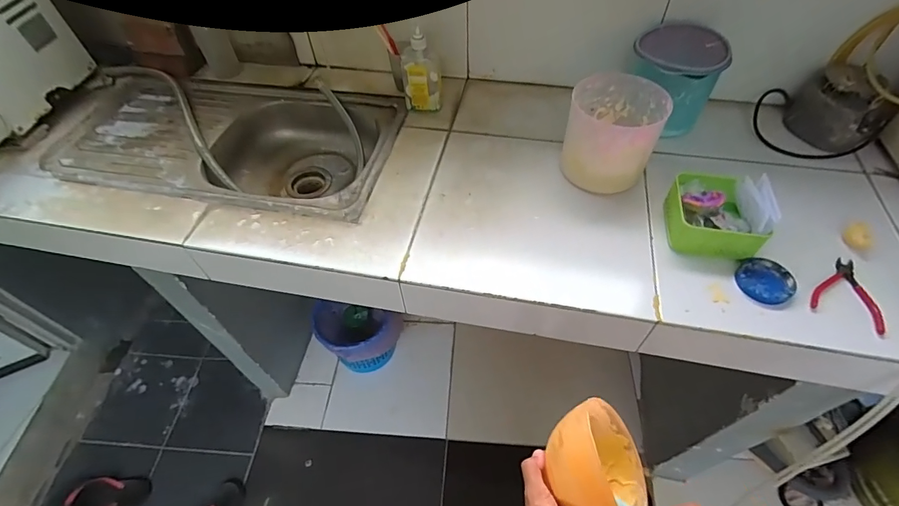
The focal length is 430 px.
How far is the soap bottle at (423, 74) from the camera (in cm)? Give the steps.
Edge pixels: (416, 26), (425, 111)
True size: about 18.5 cm
Apparent size = sqrt((425 - 416)^2 + (111 - 26)^2) = 85 px
Depth = focal length * true size / apparent size = 430 * 18.5 / 85 = 93.6 cm
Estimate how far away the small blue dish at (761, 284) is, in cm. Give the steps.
Edge pixels: (735, 281), (796, 281)
True size: about 9.6 cm
Apparent size = 796 - 735 = 61 px
Depth = focal length * true size / apparent size = 430 * 9.6 / 61 = 67.7 cm
